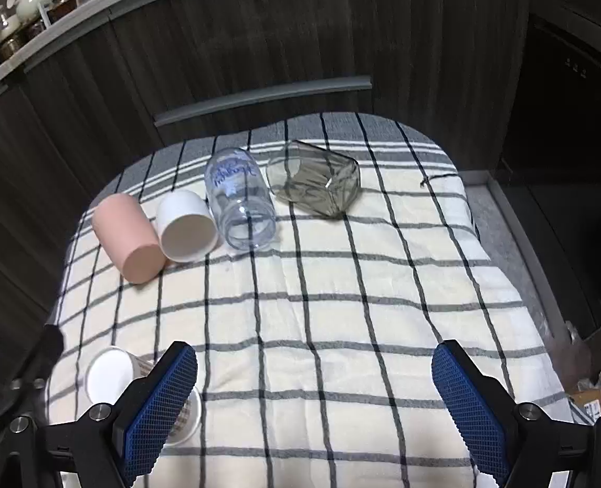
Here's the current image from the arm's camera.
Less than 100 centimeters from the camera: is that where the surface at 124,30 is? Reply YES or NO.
YES.
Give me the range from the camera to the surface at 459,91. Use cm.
Maybe 71.1 centimeters.
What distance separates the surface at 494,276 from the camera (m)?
Somewhere near 0.286 meters.
